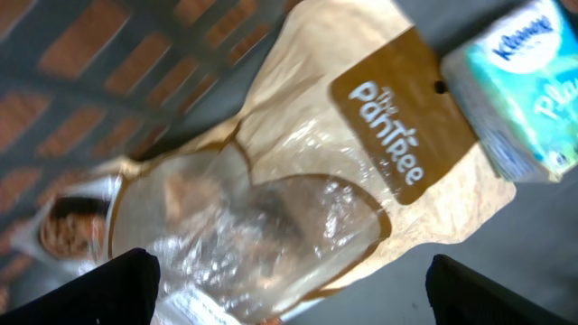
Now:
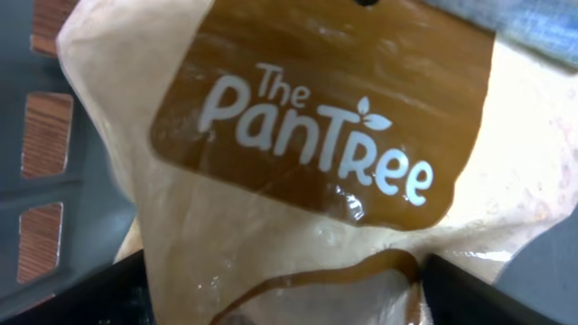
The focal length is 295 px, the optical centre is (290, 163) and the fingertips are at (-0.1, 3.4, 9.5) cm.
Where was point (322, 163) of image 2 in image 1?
[383, 142]
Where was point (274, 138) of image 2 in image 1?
[372, 120]
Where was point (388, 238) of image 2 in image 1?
[385, 193]
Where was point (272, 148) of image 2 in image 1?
[369, 123]
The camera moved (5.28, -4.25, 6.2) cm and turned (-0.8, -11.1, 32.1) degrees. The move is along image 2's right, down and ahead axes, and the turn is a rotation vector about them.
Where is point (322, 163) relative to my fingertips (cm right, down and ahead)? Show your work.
In image 1: (383, 142)
Lens distortion: small
Corrected for the turn = (383, 142) rotated by (0.8, 11.1, -32.1) degrees = (418, 70)
Parallax in x = 418 − 322 = 96 px
Pixels from centre = 418 − 290 = 128 px
Depth = (focal length × move right − pixels from centre × move ahead) / parallax = (295 × 5.28 − 128 × 6.2) / 96 = (1557.6 − 793.6) / 96 = 764 / 96 = 8.0 cm
Right of the camera = (x − centre x) × depth / focal length = (322 − 290) × 8.0 / 295 = 0.9 cm
Down from the camera = (y − centre y) × depth / focal length = (163 − 163) × 8.0 / 295 = 0.0 cm
From the fingertips = (right, down, depth) − fingertips = (0.9, 0.0, 8.0) − (-0.1, 3.4, 9.5) = (1.0, -3.4, -1.5) cm
Between the fingers? no
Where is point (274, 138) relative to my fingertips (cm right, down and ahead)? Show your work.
In image 1: (372, 120)
Lens distortion: small
Corrected for the turn = (372, 120) rotated by (0.8, 11.1, -32.1) degrees = (395, 57)
Parallax in x = 395 − 274 = 121 px
Pixels from centre = 395 − 290 = 105 px
Depth = (focal length × move right − pixels from centre × move ahead) / parallax = (295 × 5.28 − 105 × 6.2) / 121 = (1557.6 − 651) / 121 = 906.6 / 121 = 7.5 cm
Right of the camera = (x − centre x) × depth / focal length = (274 − 290) × 7.5 / 295 = -0.4 cm
Down from the camera = (y − centre y) × depth / focal length = (138 − 163) × 7.5 / 295 = -0.6 cm
From the fingertips = (right, down, depth) − fingertips = (-0.4, -0.6, 7.5) − (-0.1, 3.4, 9.5) = (-0.3, -4.0, -2.0) cm
Between the fingers? no
